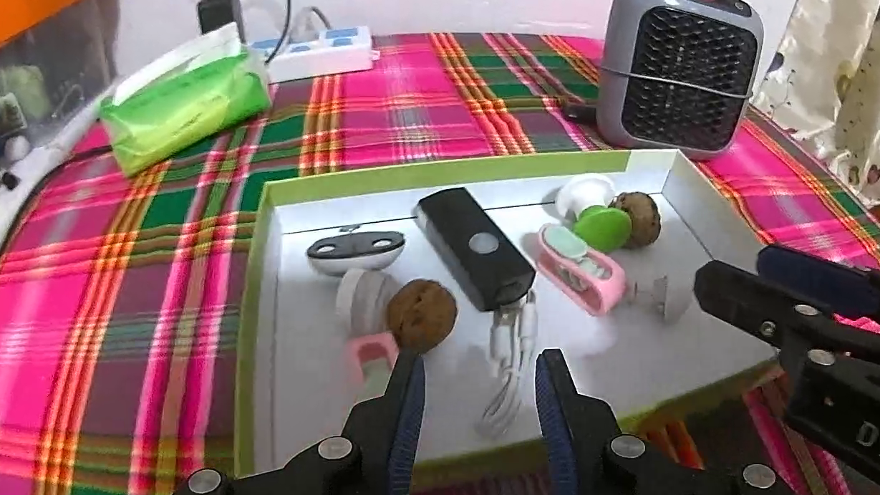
### Is the strip of image to the left of the green round lid narrower than the strip to its right?
no

### Within the frame, could more equal-width items be lined up side by side to the right of the pink clip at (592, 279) than to its left?
no

